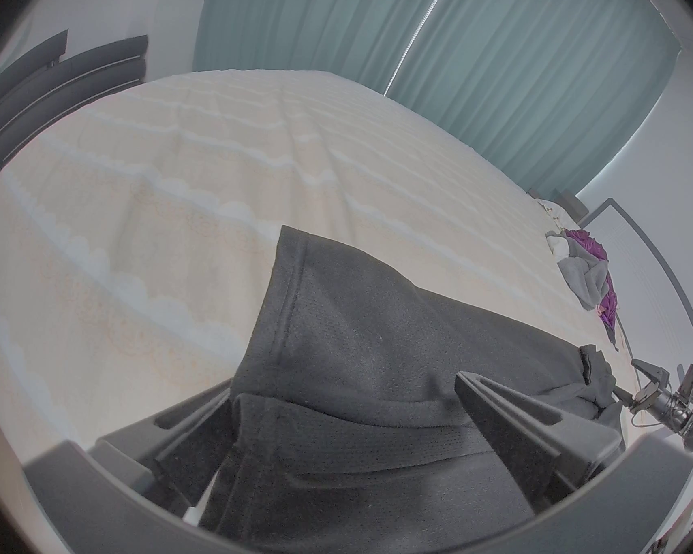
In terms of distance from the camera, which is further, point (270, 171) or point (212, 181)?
point (270, 171)

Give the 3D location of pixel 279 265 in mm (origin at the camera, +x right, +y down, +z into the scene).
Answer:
(-38, -6, 117)

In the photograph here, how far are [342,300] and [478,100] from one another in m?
1.615

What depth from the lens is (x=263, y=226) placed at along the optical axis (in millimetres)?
129

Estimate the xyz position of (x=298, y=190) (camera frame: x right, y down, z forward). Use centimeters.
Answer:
(-3.8, -6.9, 15.9)

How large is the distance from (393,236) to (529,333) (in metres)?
0.175

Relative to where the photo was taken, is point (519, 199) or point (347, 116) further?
point (519, 199)

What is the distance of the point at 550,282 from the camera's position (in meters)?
0.297

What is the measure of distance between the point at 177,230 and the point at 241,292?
59 millimetres

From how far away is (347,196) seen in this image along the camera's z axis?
0.598 ft

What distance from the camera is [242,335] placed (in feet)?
0.297

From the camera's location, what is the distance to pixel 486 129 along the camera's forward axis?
1.038 meters

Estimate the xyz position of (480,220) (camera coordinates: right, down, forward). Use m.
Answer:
(0.209, -0.089, 0.287)

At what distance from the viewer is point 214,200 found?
0.126 metres

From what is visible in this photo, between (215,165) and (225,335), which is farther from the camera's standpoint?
(215,165)

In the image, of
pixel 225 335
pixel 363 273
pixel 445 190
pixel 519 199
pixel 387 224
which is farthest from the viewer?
pixel 519 199

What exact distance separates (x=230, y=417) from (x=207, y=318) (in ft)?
0.149

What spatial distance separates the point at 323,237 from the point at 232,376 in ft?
0.323

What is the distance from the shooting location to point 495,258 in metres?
0.236

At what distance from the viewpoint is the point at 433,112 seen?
1.081m

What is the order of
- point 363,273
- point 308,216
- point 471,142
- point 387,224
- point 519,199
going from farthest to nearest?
point 471,142 → point 519,199 → point 387,224 → point 308,216 → point 363,273

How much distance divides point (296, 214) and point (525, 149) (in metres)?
1.776

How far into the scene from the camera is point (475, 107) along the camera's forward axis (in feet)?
3.149
